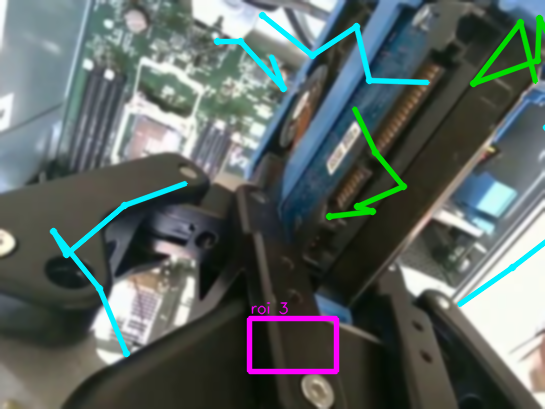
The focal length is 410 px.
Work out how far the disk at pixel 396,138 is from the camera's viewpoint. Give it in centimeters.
9.4 centimeters
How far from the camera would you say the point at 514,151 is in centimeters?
35.1 centimeters
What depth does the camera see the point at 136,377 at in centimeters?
6.2 centimeters
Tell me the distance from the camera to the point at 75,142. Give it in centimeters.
45.7 centimeters
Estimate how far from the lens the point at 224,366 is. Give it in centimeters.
7.0 centimeters
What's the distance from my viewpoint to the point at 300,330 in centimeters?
7.5 centimeters
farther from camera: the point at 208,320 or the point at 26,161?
the point at 26,161
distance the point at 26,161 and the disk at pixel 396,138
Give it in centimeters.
40.2 centimeters
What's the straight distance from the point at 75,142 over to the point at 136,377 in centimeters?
45.2 centimeters
